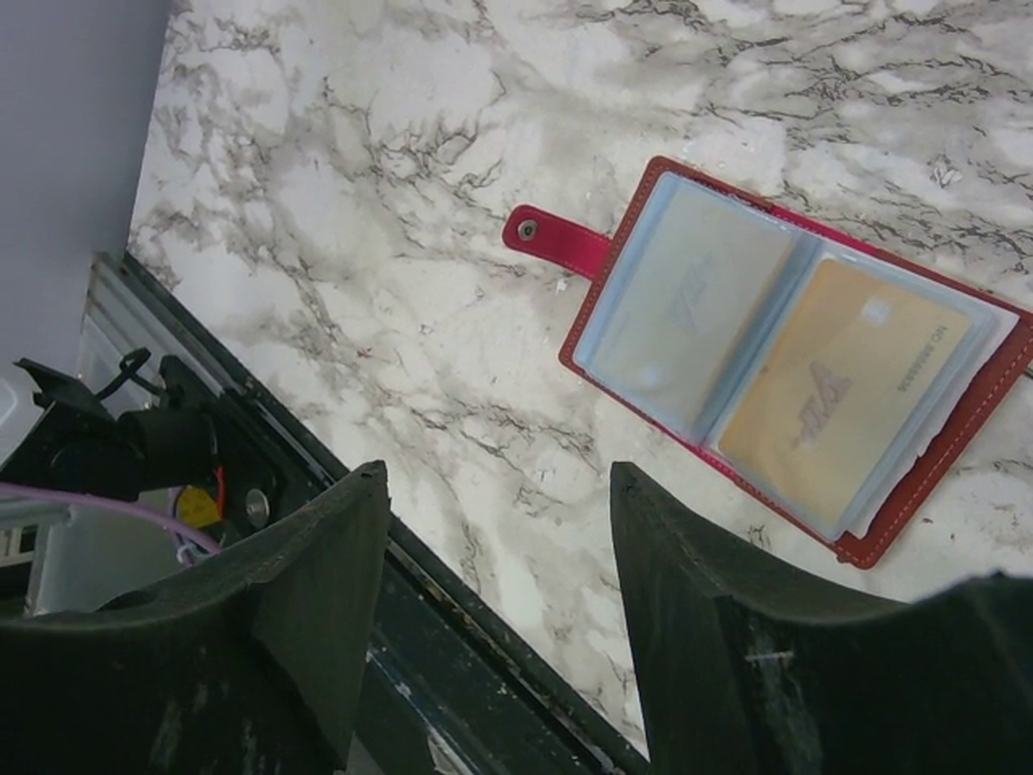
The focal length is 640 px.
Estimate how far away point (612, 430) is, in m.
0.300
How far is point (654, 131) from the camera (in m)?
0.280
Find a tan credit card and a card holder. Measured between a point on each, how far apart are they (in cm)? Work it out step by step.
Tan credit card: pixel (862, 346), depth ≈ 22.3 cm
Card holder: pixel (827, 370), depth ≈ 23.1 cm
Offset across the image ≈ 1.2 cm
Depth offset = 23.1 - 22.3 = 0.8 cm
Distance = √(offset across the image² + depth offset²) = √(1.2² + 0.8²) = 1.4 cm
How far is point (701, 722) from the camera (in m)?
0.073
